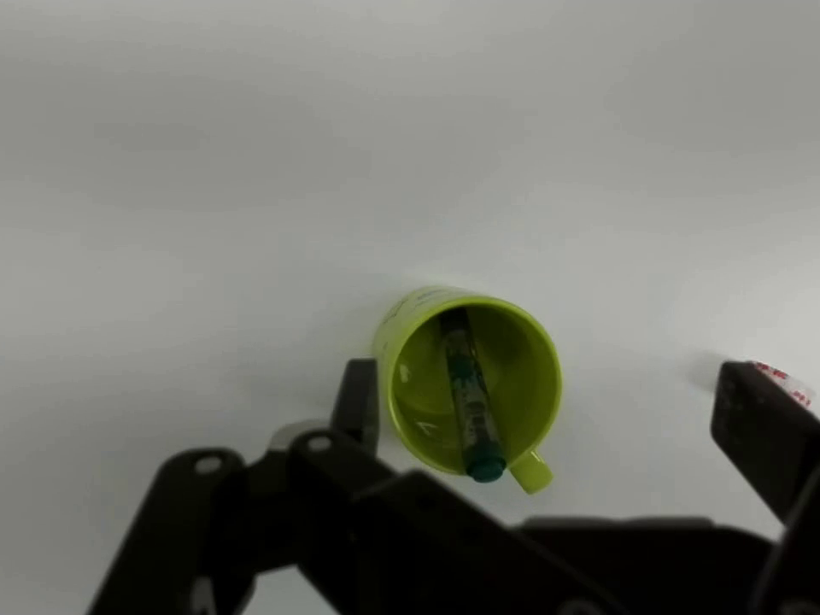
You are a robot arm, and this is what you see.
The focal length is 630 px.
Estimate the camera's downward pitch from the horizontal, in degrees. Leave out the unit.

81

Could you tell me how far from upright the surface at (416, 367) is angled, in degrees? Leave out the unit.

86

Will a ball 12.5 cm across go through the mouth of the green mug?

no

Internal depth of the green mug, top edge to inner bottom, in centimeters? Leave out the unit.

8.7

